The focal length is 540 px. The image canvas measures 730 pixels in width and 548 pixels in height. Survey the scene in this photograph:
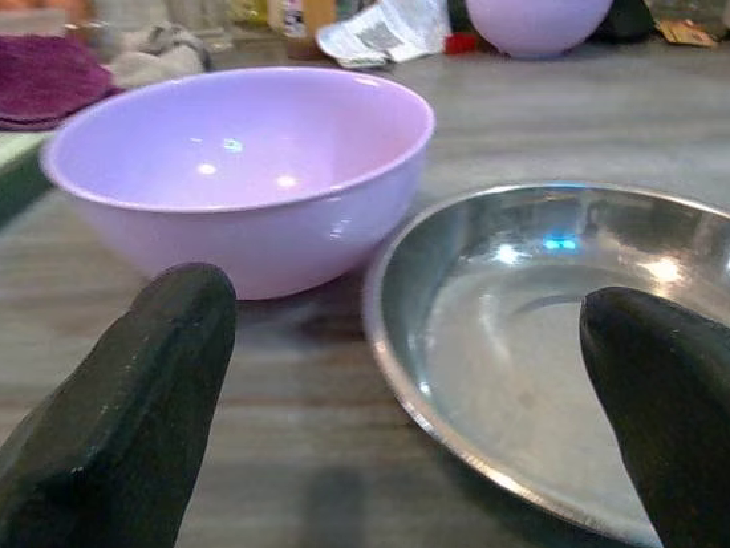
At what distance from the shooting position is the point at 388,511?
146 mm

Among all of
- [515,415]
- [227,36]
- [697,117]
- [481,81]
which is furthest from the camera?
[227,36]

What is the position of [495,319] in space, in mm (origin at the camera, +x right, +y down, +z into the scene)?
(49, 17, 199)

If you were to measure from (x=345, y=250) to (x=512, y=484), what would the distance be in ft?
0.317

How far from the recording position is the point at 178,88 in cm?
25.9

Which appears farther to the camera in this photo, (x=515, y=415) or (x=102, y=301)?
(x=102, y=301)

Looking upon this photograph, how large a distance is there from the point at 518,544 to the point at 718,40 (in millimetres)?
609

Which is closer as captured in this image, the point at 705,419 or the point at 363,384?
the point at 705,419

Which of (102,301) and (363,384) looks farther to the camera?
(102,301)

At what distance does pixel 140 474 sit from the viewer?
6.3cm

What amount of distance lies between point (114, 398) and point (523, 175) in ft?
0.927

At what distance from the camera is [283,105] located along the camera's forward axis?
0.880 ft

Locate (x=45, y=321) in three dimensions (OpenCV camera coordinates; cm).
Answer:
(-12.8, 1.9, 21.9)

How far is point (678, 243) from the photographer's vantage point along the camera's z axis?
203 millimetres

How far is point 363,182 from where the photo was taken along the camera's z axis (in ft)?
0.549

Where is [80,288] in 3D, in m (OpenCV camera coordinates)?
(-0.123, 0.006, 0.236)

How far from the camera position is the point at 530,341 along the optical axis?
0.630 feet

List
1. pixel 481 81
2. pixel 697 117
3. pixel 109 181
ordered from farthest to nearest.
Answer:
pixel 481 81
pixel 697 117
pixel 109 181

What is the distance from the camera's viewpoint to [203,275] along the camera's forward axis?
0.092 m

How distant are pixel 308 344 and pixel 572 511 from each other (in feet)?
0.360

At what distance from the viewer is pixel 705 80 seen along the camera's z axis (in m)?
0.437

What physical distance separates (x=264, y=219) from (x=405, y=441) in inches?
3.07

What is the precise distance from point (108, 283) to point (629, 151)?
30.1 centimetres
